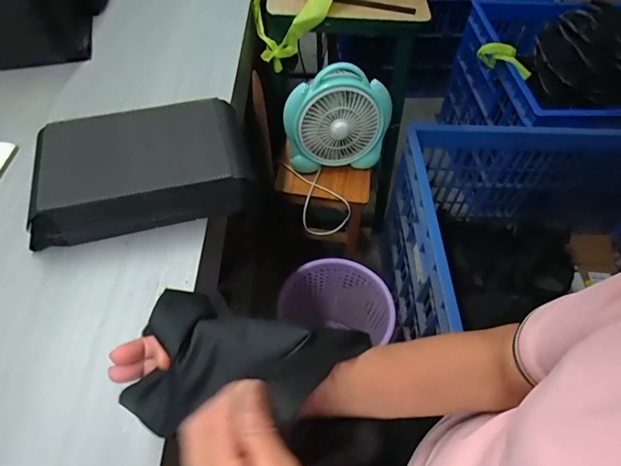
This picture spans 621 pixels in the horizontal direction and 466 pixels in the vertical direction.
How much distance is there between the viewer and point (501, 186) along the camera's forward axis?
3.804 ft

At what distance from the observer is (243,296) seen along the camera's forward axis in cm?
114.0

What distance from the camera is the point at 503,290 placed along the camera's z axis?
1173mm

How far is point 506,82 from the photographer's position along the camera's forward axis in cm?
124.7

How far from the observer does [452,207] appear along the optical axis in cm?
123.7

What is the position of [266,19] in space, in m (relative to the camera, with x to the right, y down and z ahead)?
(-0.094, -0.455, 0.887)

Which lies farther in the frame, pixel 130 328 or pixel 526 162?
pixel 526 162

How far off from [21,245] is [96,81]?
1.091 ft

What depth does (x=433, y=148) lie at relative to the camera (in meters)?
1.11

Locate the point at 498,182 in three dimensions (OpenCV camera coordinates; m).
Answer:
(0.523, -0.140, 1.158)

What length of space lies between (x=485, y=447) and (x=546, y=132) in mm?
944

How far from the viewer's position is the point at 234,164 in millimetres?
521

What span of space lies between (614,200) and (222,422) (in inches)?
52.30

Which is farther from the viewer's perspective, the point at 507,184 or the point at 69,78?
the point at 507,184

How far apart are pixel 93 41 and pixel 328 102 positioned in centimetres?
46.0

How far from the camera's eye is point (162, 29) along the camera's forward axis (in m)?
0.78

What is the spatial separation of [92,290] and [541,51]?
1.28 m

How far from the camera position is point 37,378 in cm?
42.7

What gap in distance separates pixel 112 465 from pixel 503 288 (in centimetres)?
107.6

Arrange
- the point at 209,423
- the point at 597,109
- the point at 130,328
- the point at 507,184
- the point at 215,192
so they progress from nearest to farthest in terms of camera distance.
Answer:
the point at 209,423
the point at 130,328
the point at 215,192
the point at 597,109
the point at 507,184

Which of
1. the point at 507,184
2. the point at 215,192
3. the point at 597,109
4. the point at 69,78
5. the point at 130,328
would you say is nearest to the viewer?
the point at 130,328

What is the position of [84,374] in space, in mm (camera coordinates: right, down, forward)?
(-233, 146, 430)

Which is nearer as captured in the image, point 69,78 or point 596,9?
point 69,78
